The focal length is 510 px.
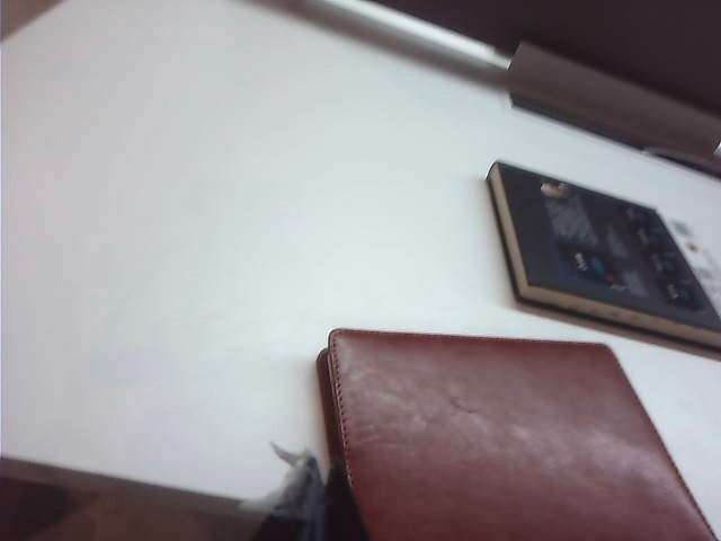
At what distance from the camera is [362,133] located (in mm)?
518

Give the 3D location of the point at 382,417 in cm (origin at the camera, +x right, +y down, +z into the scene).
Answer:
(0.7, 7.9, 27.7)

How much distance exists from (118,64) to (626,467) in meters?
0.510

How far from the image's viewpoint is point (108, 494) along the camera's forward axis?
0.232 m

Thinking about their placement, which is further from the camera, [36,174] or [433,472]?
[36,174]

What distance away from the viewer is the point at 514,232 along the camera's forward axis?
442mm

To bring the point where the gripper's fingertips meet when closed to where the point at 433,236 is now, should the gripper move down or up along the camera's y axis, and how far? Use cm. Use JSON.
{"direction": "up", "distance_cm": 6.9}

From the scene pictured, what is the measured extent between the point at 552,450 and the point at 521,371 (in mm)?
52

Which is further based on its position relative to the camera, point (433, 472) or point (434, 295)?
point (434, 295)

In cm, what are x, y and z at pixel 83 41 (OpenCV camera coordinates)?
(-26.4, -21.3, 47.3)

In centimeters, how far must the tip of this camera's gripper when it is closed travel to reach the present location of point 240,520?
17.9

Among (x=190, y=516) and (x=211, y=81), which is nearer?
(x=190, y=516)

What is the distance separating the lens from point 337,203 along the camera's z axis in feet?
1.400

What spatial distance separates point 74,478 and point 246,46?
477 mm

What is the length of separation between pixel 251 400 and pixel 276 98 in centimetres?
33.4

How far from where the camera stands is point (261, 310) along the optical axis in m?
0.327

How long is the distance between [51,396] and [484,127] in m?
0.525

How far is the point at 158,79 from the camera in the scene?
0.467 m

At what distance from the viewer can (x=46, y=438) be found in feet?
0.780

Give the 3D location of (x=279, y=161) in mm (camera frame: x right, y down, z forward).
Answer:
(-78, -95, 441)

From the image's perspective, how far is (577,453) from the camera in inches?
11.85

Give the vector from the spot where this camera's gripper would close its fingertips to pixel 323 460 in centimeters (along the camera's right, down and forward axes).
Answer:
(-1.6, 6.3, 17.8)

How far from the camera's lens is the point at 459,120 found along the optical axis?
2.003 feet

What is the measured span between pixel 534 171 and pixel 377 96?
0.196m

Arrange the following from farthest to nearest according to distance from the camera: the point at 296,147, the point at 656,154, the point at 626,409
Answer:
the point at 656,154
the point at 296,147
the point at 626,409

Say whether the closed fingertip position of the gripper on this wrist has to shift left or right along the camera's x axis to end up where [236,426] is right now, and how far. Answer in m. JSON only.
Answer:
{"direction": "left", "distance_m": 0.062}

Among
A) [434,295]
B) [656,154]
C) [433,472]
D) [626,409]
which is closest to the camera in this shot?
[433,472]
